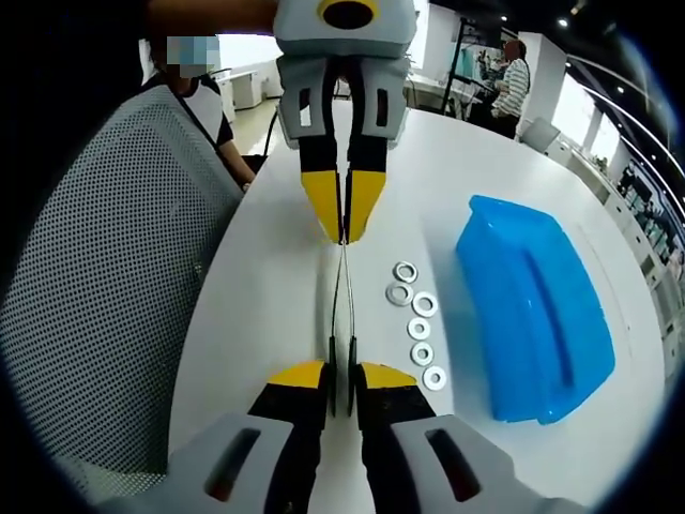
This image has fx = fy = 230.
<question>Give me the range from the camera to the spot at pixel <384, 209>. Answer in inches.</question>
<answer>8.4</answer>
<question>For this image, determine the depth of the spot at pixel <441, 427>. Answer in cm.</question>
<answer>5.0</answer>
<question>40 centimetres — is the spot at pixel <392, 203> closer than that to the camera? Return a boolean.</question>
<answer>True</answer>
